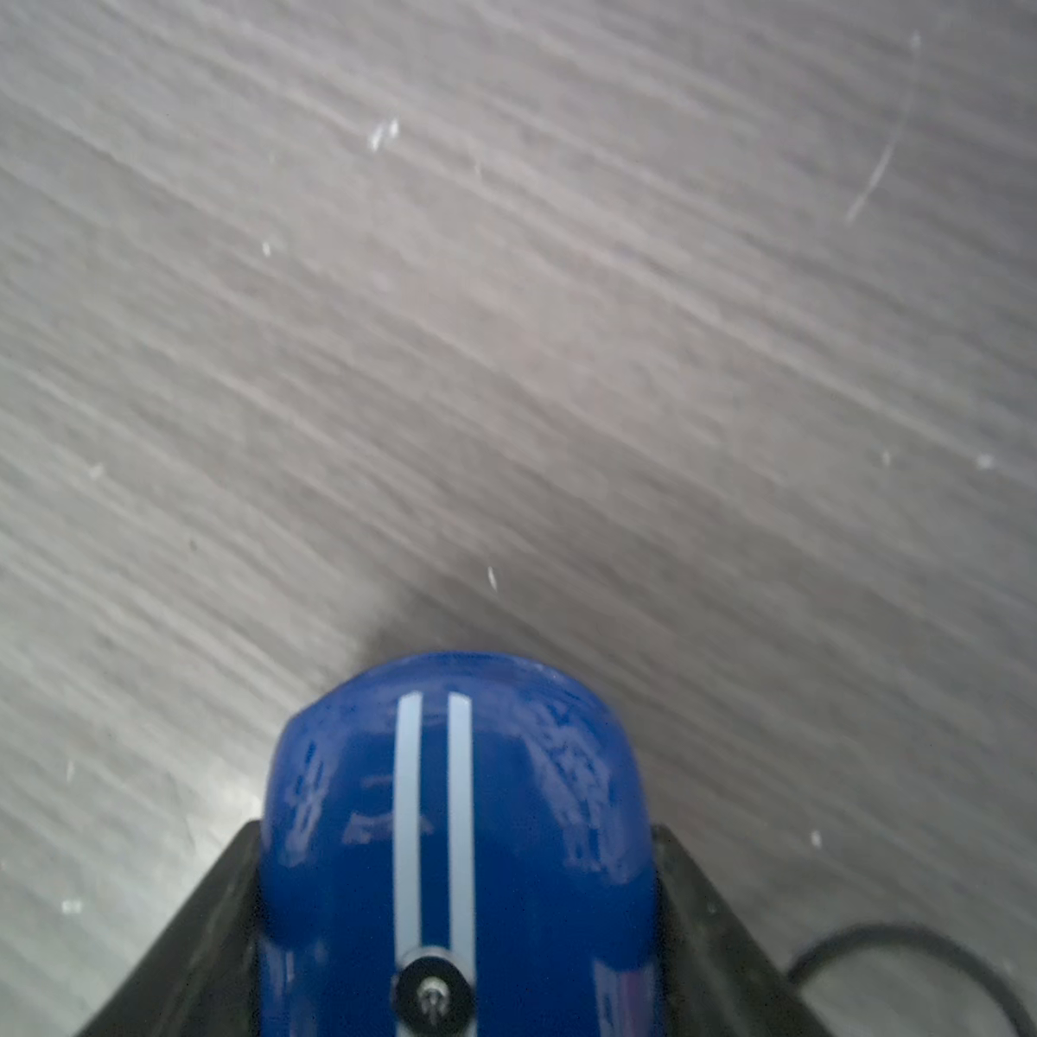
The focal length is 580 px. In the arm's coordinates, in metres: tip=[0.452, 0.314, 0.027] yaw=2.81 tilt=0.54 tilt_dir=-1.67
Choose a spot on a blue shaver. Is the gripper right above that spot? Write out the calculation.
Blue shaver: at (454, 854)
Going straight down, the gripper lands at: (487, 853)
Gap right in the picture ≈ -0.001 m
Gap up in the picture ≈ 0.011 m
Picture right, in the arm's axes = (cos(yaw), sin(yaw)) = (cos(2.81), sin(2.81)) = (-0.946, 0.326)
Picture up, in the arm's axes = (-sin(yaw), cos(yaw)) = (-0.326, -0.946)
Move = gap right × picture right + gap up × picture up = -0.001 × (-0.946, 0.326) + 0.011 × (-0.326, -0.946) = (-0.003, -0.011) m
Goal = tip + move = (0.452, 0.314) + (-0.003, -0.011) = (0.449, 0.303) m
Length of the move = √((-0.003)² + (-0.011)²) = 0.011 m
Lined up (within 0.02 m)? 0.011 < 0.02, so yes
